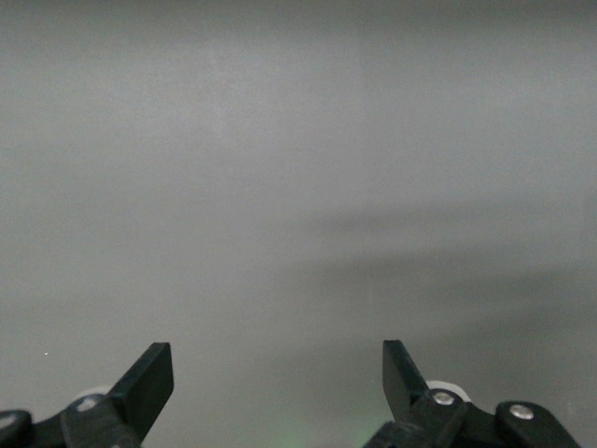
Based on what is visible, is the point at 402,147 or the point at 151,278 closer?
the point at 402,147

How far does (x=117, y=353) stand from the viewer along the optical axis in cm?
62.0

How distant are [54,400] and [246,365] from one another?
1.157ft

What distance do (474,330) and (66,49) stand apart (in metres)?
0.771

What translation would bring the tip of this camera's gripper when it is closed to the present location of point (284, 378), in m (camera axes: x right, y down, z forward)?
(-0.019, 0.203, 0.472)

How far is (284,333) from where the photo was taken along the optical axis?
0.615 m

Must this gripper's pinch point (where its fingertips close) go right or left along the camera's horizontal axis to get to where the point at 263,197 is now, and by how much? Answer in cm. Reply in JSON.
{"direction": "left", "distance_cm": 4.8}

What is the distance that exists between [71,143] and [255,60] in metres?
0.302

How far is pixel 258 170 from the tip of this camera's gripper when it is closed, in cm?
41.7

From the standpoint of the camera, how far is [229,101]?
526mm

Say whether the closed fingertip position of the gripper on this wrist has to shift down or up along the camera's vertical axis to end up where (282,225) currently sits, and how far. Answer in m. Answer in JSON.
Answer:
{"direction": "up", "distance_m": 0.066}

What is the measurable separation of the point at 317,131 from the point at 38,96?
40.9 centimetres

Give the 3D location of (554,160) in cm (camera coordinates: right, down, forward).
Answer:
(39.0, -10.5, 55.1)

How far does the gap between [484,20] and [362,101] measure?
201 millimetres

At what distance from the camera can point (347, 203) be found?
56.4cm

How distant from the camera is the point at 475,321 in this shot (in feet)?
2.014

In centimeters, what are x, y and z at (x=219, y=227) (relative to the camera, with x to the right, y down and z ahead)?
(-12.9, -0.1, 57.1)

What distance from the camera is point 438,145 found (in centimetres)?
54.4

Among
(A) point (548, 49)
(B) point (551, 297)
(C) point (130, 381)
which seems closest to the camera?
(C) point (130, 381)

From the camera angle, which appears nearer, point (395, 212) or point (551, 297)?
point (395, 212)

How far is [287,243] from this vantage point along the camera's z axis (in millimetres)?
577

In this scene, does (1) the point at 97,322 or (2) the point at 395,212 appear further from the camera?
(1) the point at 97,322

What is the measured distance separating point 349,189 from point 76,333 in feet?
1.706

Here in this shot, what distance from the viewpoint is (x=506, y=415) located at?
96 millimetres

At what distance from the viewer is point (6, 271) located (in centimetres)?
58.3

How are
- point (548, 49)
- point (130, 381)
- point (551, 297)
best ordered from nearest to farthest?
point (130, 381) → point (548, 49) → point (551, 297)

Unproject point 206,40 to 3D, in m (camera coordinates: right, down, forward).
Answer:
(-0.134, -0.264, 0.507)
